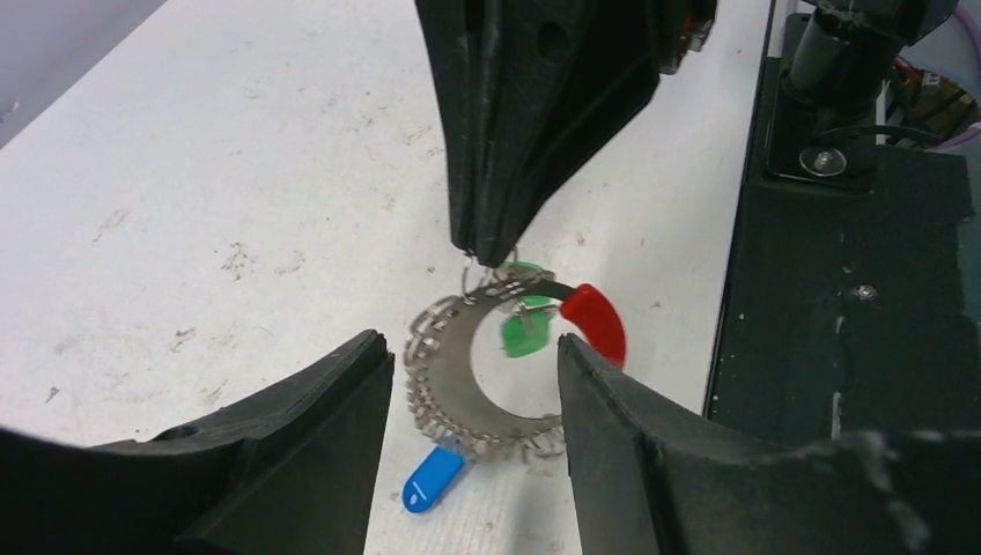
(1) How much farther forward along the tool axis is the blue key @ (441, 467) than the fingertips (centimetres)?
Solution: 1.4 centimetres
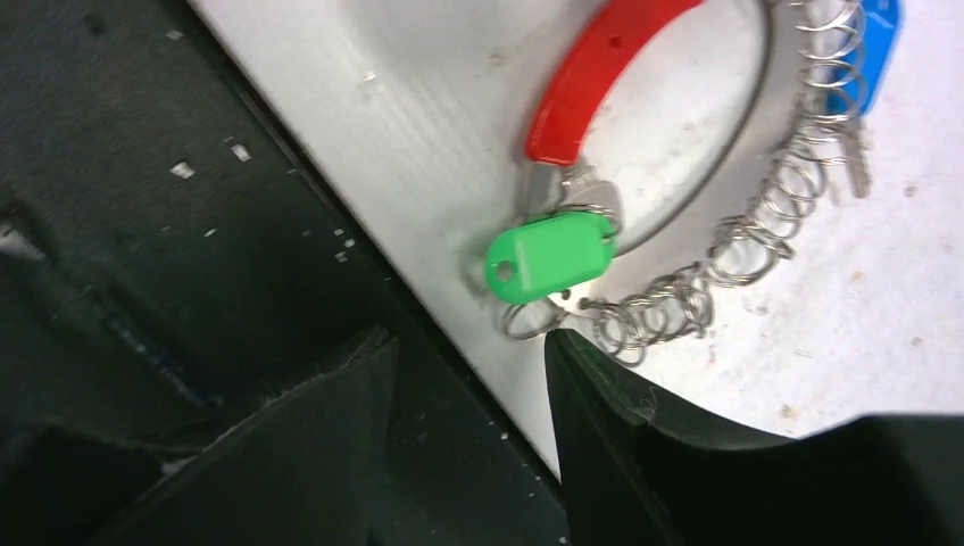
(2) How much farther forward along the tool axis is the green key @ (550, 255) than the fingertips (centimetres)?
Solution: 1.5 centimetres
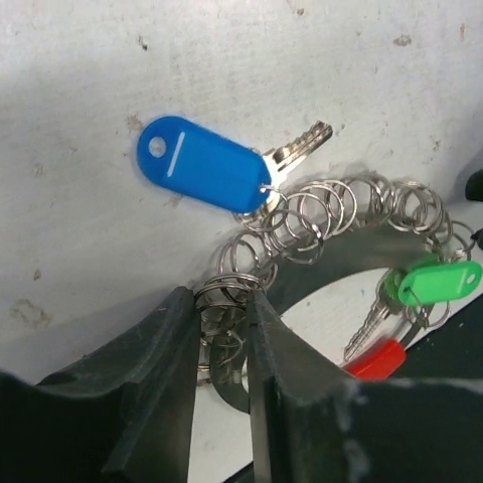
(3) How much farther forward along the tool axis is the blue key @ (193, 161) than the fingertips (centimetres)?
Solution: 2.5 centimetres
